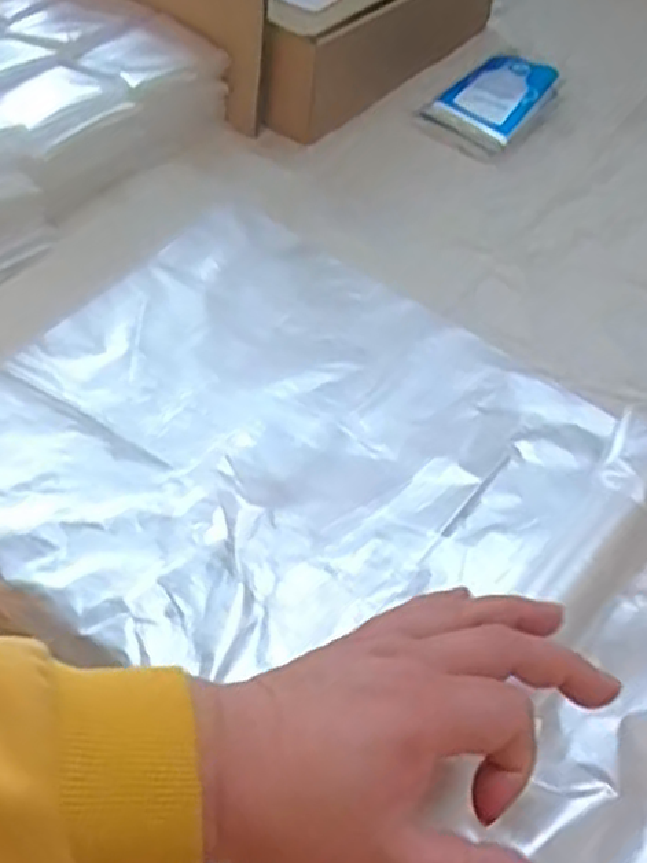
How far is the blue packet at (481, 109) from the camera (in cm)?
70.1
